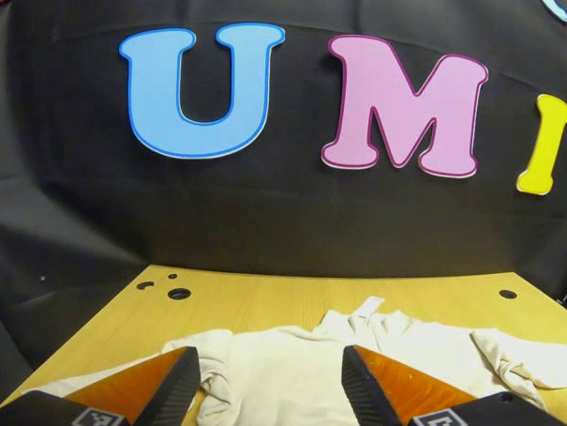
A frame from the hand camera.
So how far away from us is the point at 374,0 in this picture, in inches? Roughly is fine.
around 17in
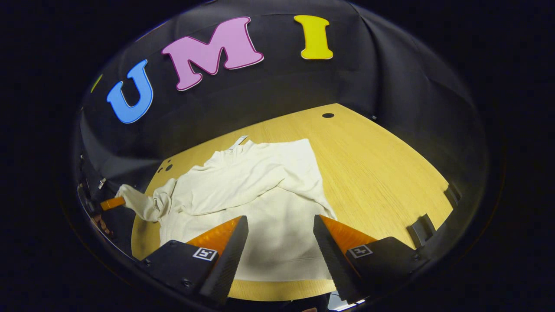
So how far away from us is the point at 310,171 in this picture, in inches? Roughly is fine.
around 13in
